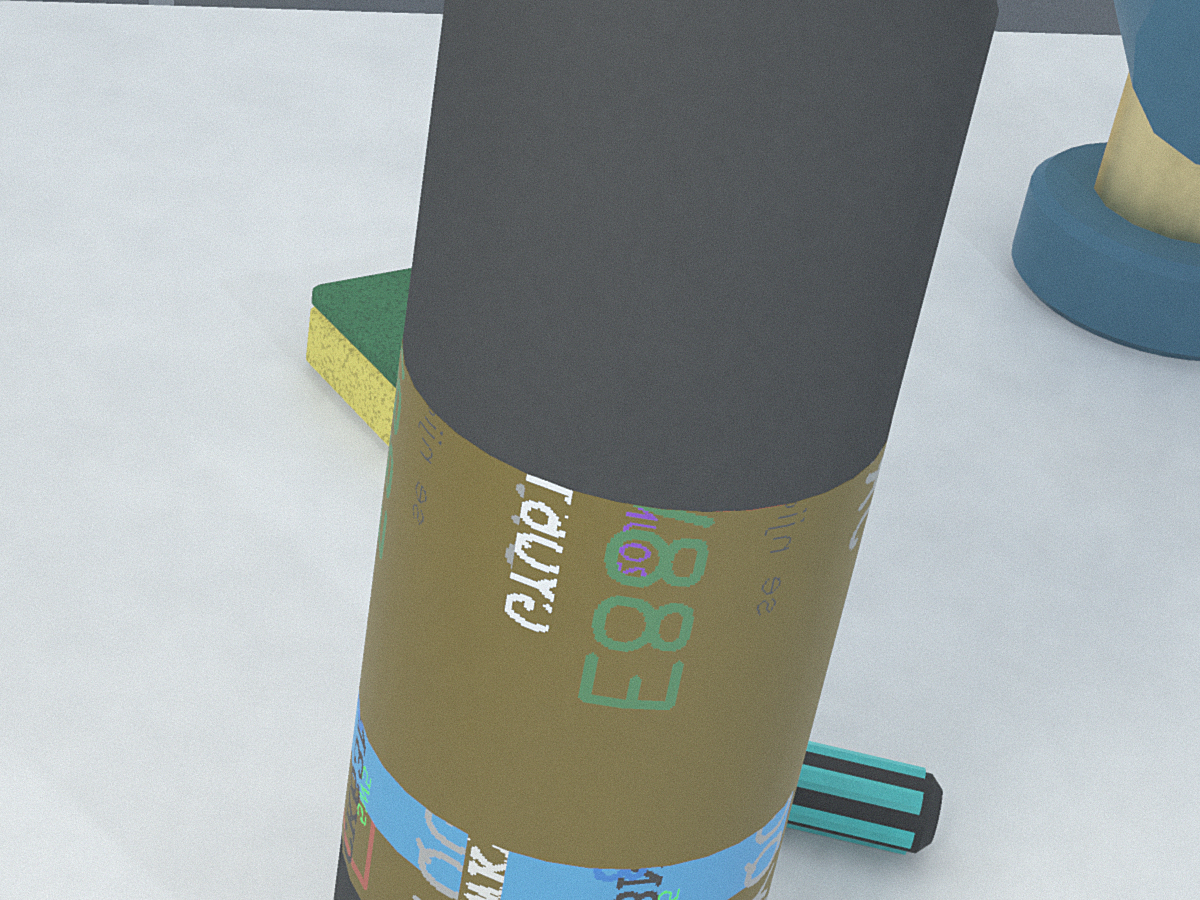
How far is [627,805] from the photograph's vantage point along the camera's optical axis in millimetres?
407

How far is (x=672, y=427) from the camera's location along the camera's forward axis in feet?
1.19

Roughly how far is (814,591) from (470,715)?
64mm

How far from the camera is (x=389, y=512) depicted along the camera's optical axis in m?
0.41

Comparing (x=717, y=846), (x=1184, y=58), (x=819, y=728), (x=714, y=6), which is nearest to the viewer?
(x=714, y=6)

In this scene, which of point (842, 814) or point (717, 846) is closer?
point (717, 846)

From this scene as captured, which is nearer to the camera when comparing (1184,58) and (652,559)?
(652,559)

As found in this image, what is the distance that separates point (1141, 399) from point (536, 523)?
1.370ft

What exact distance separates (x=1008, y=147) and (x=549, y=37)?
1.951ft

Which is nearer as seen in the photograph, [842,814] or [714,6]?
[714,6]

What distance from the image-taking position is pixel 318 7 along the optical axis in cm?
282.2

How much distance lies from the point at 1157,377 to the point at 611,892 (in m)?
0.41

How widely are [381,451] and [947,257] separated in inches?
10.03

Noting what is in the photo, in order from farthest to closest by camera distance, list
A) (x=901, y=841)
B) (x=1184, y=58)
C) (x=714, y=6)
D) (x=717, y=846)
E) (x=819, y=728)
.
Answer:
(x=1184, y=58) → (x=819, y=728) → (x=901, y=841) → (x=717, y=846) → (x=714, y=6)

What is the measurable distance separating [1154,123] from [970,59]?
41.0 cm

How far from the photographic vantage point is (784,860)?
1.762 ft

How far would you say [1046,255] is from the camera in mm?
786

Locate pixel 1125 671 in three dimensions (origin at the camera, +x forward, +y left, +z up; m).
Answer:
(0.621, -0.142, -0.060)

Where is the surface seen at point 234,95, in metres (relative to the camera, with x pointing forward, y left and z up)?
(0.838, 0.133, 0.129)

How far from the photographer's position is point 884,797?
53.3 centimetres

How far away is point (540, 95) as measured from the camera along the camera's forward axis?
343mm

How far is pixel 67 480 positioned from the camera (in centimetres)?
62.0

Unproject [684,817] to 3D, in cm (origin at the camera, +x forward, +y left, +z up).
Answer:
(41.2, -1.5, -6.6)
